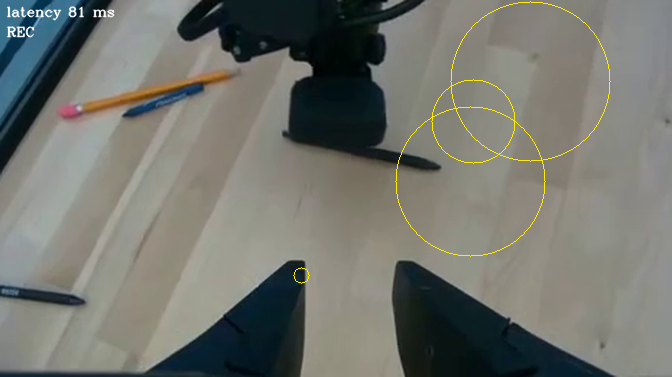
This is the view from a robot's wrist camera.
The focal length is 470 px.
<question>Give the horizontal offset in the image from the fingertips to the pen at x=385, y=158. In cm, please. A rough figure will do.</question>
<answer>6 cm right.</answer>
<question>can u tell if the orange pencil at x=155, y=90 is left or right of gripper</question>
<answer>For the orange pencil at x=155, y=90, it's left.</answer>
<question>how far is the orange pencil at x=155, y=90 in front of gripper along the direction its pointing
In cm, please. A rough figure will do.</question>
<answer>Looks like 41 cm.</answer>
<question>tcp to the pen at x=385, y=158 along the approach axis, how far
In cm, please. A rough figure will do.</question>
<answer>That'd be 31 cm.</answer>
